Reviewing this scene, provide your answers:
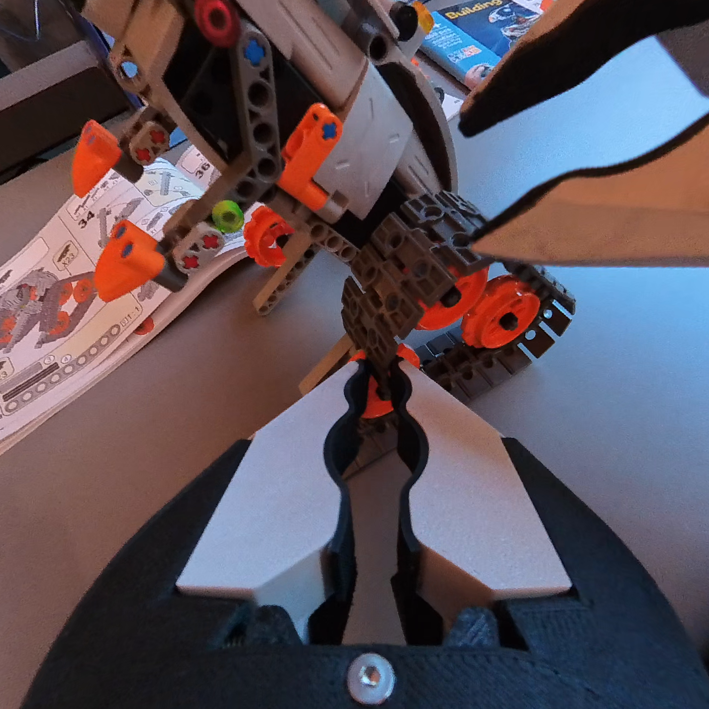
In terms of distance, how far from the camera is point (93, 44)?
29.0 cm

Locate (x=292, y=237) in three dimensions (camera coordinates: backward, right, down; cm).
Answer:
(-21.1, -2.8, -5.5)

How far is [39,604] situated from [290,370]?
0.483 feet

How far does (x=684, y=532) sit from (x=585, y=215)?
141 millimetres

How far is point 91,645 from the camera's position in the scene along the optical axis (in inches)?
2.19

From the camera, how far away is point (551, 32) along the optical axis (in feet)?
0.273

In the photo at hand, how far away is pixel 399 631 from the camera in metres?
0.139

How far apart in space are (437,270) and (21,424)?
0.754ft

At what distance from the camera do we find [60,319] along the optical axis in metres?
0.257

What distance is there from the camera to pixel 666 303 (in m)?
0.193

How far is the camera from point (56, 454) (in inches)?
8.29

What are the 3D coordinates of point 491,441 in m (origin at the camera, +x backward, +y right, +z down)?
(-0.090, 0.033, 0.021)

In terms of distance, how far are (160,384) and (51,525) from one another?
8.0 cm

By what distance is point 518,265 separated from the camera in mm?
143

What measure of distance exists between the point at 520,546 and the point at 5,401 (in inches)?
10.77

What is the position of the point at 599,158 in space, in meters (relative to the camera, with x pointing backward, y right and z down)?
(-0.255, 0.156, -0.119)

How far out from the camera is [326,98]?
0.382 ft
